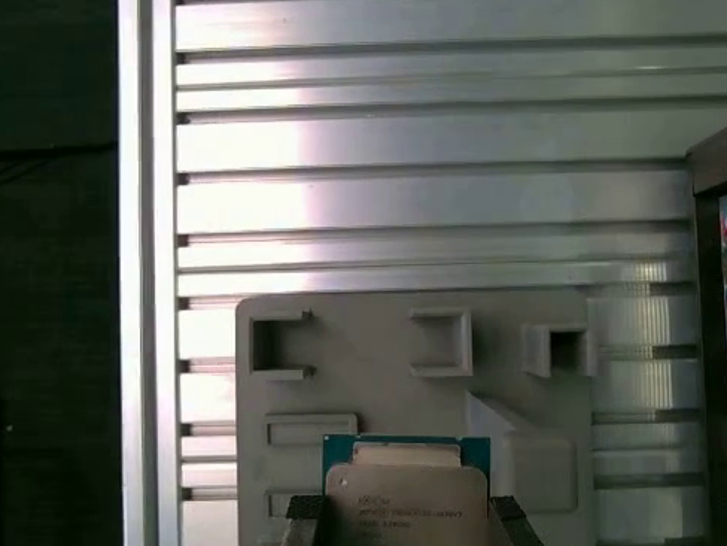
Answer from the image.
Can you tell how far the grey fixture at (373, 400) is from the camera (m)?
Close to 0.363m.
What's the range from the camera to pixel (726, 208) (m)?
0.346m, roughly.
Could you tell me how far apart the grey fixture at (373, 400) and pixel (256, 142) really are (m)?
Looks like 0.180m.
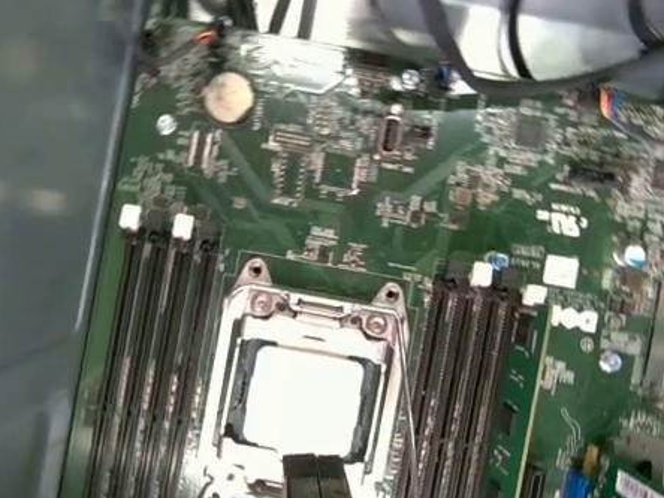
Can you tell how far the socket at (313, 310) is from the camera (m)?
Close to 0.235m.
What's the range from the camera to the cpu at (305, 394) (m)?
0.232m, roughly.
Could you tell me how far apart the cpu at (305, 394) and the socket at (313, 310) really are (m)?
Looks like 0.033m.
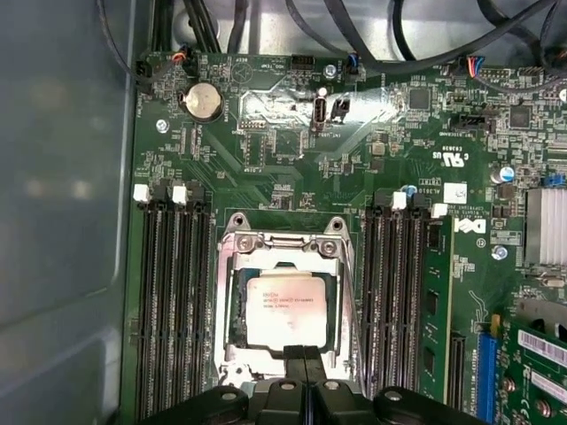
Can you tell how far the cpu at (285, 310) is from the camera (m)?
Close to 0.190m.
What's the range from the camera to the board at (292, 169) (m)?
0.200m, roughly.
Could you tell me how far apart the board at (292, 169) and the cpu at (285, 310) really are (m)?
Looks like 0.078m.
